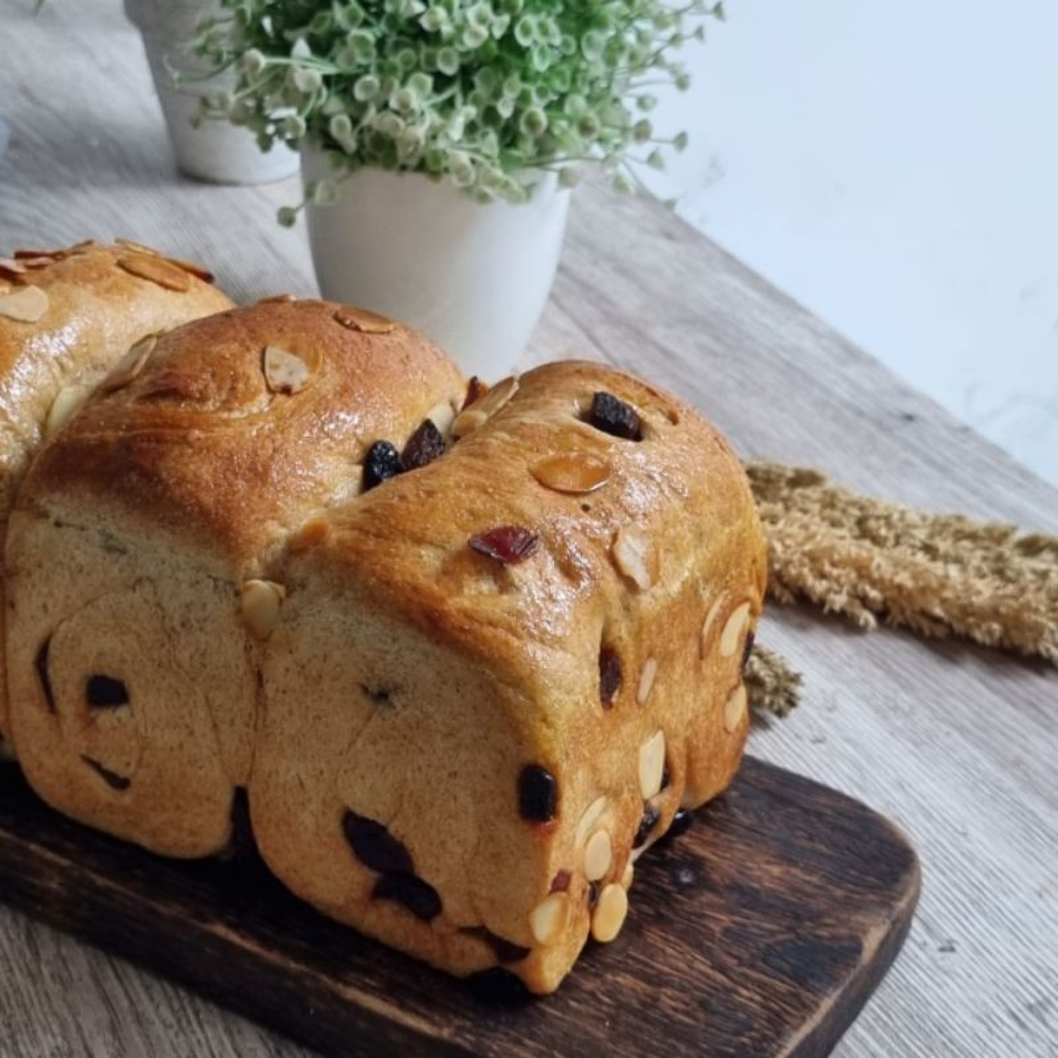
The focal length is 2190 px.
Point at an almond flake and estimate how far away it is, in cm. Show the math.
Location: (571, 472)
Opposite edges: (530, 471), (609, 474)
Size in the image = √((609 - 530)² + (474 - 471)²) = 79 px
Real size ≈ 1.7 cm
Depth = focal length · real size / size in the image = 2190 · 1.7 / 79 = 47.1 cm
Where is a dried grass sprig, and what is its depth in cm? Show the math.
Location: (771, 683)
Opposite edges: (757, 648), (784, 714)
Size in the image = √((784 - 757)² + (714 - 648)²) = 71 px
Real size ≈ 1.9 cm
Depth = focal length · real size / size in the image = 2190 · 1.9 / 71 = 58.6 cm
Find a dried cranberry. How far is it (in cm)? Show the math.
Location: (507, 544)
Opposite edges: (468, 542), (538, 545)
Size in the image = √((538 - 468)² + (545 - 542)²) = 70 px
Real size ≈ 1.4 cm
Depth = focal length · real size / size in the image = 2190 · 1.4 / 70 = 43.8 cm
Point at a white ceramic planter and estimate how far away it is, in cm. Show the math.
Location: (439, 259)
Opposite edges: (310, 212), (545, 296)
Size in the image = √((545 - 310)² + (296 - 212)²) = 250 px
Real size ≈ 7.9 cm
Depth = focal length · real size / size in the image = 2190 · 7.9 / 250 = 69.2 cm
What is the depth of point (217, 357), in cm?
48.4
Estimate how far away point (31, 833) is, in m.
0.488
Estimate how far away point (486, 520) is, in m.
0.451
